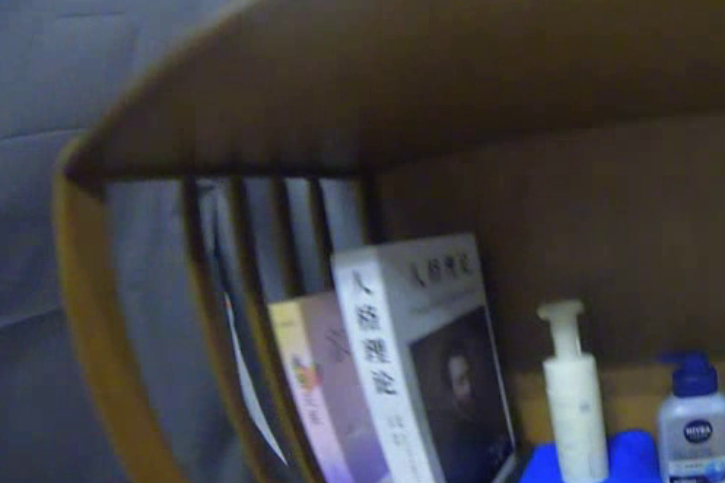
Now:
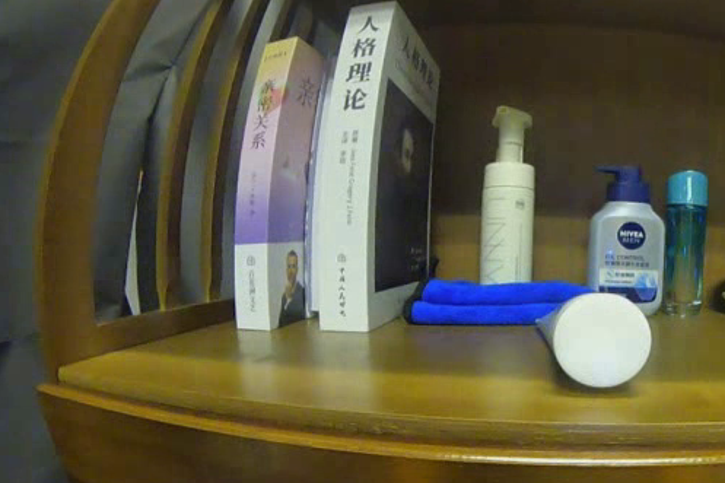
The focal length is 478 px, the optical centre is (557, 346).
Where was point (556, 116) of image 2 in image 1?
[610, 255]
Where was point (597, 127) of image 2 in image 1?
[661, 260]
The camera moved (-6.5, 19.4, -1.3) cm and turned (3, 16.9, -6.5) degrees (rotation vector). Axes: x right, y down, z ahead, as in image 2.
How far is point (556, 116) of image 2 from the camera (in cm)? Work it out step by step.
Same point in image 1: (610, 255)
Lens distortion: too large to triangulate
Depth by eye: about 43.6 cm
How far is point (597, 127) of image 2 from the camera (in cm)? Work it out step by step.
Same point in image 1: (661, 260)
Lens distortion: too large to triangulate
Depth by eye: about 44.1 cm
